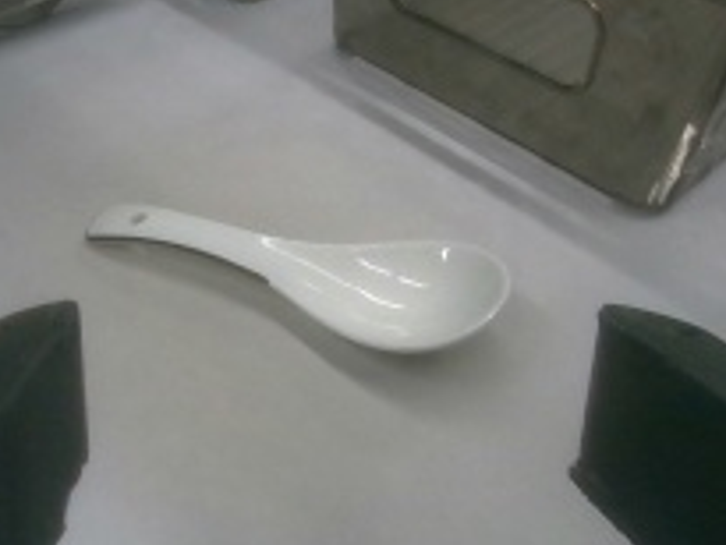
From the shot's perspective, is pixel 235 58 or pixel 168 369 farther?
pixel 235 58

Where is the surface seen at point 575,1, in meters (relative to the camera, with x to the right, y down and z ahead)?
(0.060, -0.078, 0.234)

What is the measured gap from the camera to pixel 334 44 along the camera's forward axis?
32.3 centimetres

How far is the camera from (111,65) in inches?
12.38

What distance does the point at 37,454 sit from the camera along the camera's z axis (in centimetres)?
7.7

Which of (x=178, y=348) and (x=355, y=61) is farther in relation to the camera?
(x=355, y=61)

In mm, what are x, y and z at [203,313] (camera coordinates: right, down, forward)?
(-48, 12, 228)

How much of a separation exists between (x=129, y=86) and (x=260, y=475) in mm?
183

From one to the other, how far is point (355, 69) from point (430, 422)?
16.5 centimetres

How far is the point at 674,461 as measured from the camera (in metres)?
0.089

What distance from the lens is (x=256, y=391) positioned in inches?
8.26

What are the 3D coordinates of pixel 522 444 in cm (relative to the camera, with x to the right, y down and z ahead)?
(4.0, 4.4, 20.4)

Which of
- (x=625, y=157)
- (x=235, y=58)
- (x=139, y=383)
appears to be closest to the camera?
(x=139, y=383)

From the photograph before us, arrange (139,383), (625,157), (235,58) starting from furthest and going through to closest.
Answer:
(235,58) > (625,157) > (139,383)

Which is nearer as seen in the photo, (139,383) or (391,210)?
(139,383)

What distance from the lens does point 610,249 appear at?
0.252 meters

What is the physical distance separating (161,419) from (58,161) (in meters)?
0.122

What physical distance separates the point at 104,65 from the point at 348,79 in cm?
10.3

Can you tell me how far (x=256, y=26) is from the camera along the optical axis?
336 millimetres

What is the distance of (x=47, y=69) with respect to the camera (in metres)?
0.311

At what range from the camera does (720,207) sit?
0.267m

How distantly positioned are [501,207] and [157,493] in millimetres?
145

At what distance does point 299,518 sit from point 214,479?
0.024m
